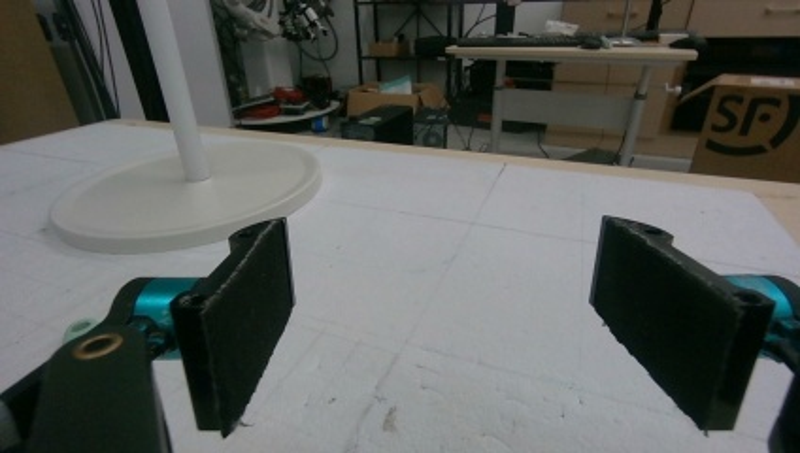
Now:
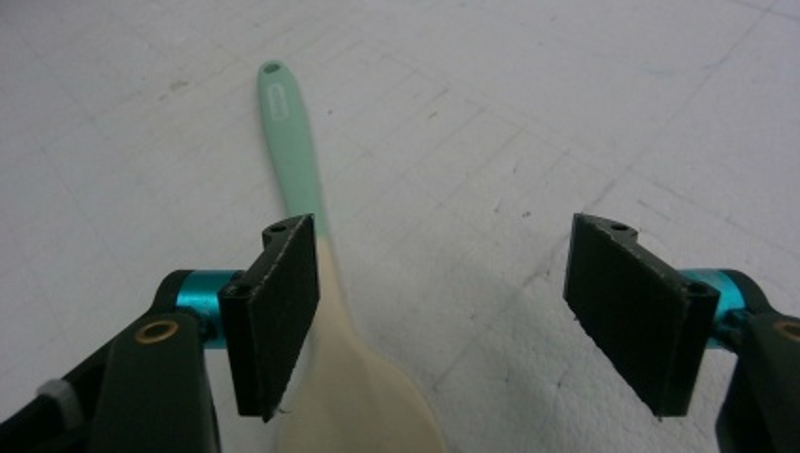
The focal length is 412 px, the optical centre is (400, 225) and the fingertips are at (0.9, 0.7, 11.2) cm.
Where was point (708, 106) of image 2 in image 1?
[451, 287]
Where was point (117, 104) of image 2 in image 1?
out of view
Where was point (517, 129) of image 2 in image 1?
[318, 333]
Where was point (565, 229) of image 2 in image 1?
[365, 404]
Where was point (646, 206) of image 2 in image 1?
[423, 368]
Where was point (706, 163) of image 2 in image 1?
[457, 326]
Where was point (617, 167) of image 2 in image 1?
[398, 343]
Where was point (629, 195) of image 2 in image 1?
[409, 363]
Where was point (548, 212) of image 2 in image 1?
[349, 394]
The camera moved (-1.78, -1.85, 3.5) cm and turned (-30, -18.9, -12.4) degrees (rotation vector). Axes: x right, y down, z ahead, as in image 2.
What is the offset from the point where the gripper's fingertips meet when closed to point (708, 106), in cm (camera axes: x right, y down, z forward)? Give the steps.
Match in image 1: (451, 287)
Lens distortion: small
Corrected for the turn = (451, 287) rotated by (30, 18.9, 12.4) degrees = (619, 86)
Disparity in x = 619 − 708 = -89 px
Pixels from centre = 619 − 400 = 219 px
Depth = (focal length × move right − pixels from centre × move ahead) / disparity = (412 × (-1.78) − 219 × 3.5) / (-89) = (-733.36 − 766.5) / (-89) = -1499.86 / (-89) = 16.9 cm
Right of the camera ≈ 12.8 cm
Down from the camera ≈ -4.9 cm
From the fingertips = (right, down, depth) − fingertips = (12.8, -4.9, 16.9) − (0.9, 0.7, 11.2) = (11.9, -5.6, 5.7) cm
Between the fingers? no
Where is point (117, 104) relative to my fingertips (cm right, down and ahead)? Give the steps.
Match in image 1: out of view, so can't triangulate
Depth ≈ 19.6 cm
Right of the camera = (x − centre x) × depth / focal length = (117 − 400) × 19.6 / 412 = -13.5 cm
Down from the camera = (y − centre y) × depth / focal length = (104 − 225) × 19.6 / 412 = -5.8 cm
From the fingertips = (right, down, depth) − fingertips = (-13.5, -5.8, 19.6) − (0.9, 0.7, 11.2) = (-14.4, -6.5, 8.4) cm
Between the fingers? no
